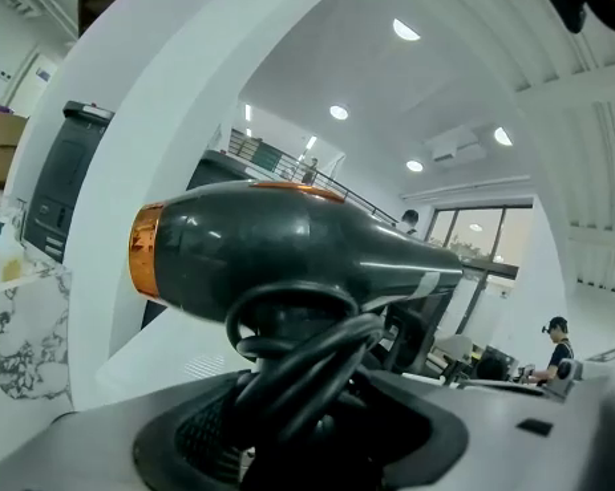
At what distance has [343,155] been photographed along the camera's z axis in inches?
238.98

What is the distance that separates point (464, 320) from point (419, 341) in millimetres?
4897

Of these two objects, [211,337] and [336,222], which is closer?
[336,222]

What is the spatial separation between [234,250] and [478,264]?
6.64 meters

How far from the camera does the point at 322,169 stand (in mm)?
6380

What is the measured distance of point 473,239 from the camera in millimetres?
5101

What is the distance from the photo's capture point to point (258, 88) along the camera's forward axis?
446.4cm

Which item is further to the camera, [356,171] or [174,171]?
[356,171]

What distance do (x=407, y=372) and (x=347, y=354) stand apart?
126.1 cm

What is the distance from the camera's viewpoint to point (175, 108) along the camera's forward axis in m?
0.43

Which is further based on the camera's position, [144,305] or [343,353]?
[144,305]

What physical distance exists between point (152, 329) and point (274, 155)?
6.10 meters

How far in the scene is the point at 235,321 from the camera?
0.304ft

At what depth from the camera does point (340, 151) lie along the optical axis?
6019 mm

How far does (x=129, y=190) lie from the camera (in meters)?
0.41

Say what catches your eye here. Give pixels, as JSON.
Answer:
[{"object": "cord", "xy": [302, 380]}]

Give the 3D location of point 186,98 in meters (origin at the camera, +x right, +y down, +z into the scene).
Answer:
(-0.316, -0.404, 0.434)

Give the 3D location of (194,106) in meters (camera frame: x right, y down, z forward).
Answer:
(-0.301, -0.388, 0.456)
